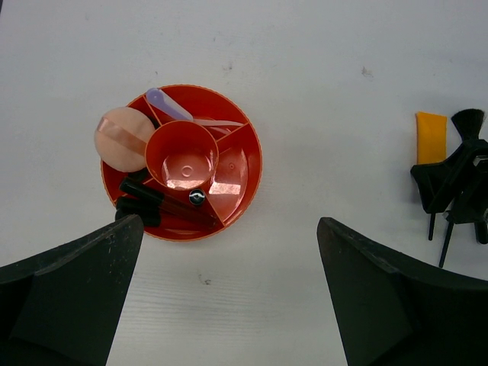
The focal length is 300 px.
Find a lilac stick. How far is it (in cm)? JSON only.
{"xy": [168, 104], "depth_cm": 28.4}
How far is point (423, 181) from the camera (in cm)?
37.5
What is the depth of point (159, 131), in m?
0.253
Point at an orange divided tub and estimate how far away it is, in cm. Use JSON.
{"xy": [255, 164], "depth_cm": 29.9}
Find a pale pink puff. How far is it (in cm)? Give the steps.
Pixel: (123, 137)
Opposite edges: (115, 168), (130, 108)
Size in pixels = √((130 - 115)² + (168 - 108)²) = 62 px
Actual size ≈ 5.6 cm
Distance = focal length · actual size / size in pixels = 300 · 5.6 / 62 = 27.1 cm
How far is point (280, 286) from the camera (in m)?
0.364
